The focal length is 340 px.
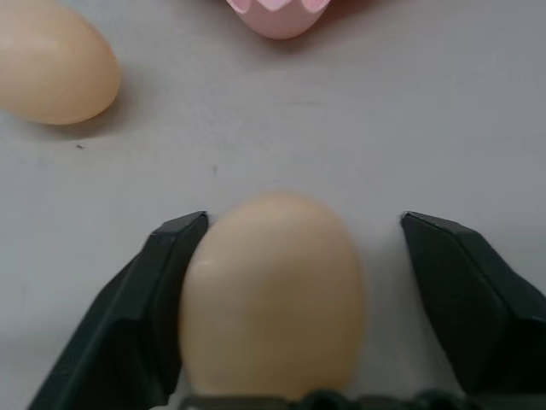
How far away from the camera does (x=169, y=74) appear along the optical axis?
12.9cm

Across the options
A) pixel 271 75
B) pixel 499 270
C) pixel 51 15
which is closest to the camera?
pixel 499 270

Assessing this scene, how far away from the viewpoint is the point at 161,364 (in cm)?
6.7

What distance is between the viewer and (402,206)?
0.327 ft

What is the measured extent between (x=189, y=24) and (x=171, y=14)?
0.038 ft

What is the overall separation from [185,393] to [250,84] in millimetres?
102

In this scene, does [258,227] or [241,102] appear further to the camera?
[241,102]

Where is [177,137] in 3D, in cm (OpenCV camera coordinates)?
(-3.3, -2.4, 11.4)

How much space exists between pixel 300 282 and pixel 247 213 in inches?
0.73

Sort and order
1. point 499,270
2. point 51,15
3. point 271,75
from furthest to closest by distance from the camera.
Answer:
point 271,75 → point 51,15 → point 499,270

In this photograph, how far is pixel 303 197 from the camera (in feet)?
0.290

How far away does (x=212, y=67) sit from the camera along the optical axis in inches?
5.11

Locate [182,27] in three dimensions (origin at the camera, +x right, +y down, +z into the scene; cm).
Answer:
(-3.8, -7.6, 14.2)

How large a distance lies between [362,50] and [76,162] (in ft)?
0.369

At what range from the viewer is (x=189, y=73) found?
0.129 meters

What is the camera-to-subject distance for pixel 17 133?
0.374ft

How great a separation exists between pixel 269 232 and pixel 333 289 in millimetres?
18

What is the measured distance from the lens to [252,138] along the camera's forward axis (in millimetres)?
113

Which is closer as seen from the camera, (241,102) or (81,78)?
(81,78)

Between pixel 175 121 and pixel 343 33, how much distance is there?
78 mm

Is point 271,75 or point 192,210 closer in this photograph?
point 192,210

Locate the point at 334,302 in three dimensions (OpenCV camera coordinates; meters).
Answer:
(0.013, 0.020, 0.070)

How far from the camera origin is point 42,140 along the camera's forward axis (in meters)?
0.113
